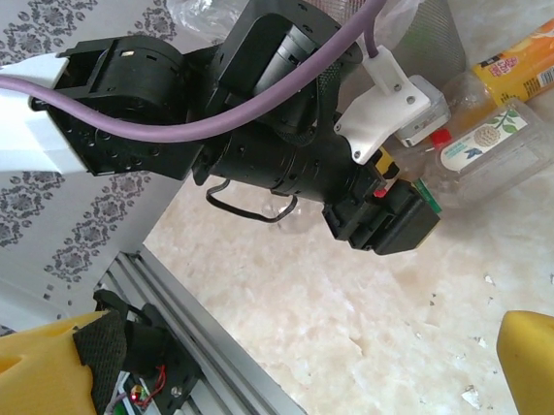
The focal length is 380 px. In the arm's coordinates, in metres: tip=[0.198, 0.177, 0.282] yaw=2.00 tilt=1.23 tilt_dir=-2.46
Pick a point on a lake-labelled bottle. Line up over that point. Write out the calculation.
Lake-labelled bottle: pixel (471, 168)
Going straight down, the gripper lands: below the picture
Gap right in the picture ≈ 0.027 m
Gap up in the picture ≈ 0.205 m
Picture right, in the arm's axes = (cos(yaw), sin(yaw)) = (cos(2.00), sin(2.00)) = (-0.416, 0.909)
Picture up, in the arm's axes = (-sin(yaw), cos(yaw)) = (-0.909, -0.416)
Move = gap right × picture right + gap up × picture up = 0.027 × (-0.416, 0.909) + 0.205 × (-0.909, -0.416) = (-0.198, -0.061) m
Goal = tip + move = (0.198, 0.177) + (-0.198, -0.061) = (0.000, 0.116) m
Distance to move = √((-0.198)² + (-0.061)²) = 0.207 m
Already lined up (within 0.02 m)? 0.207 ≥ 0.02, so no
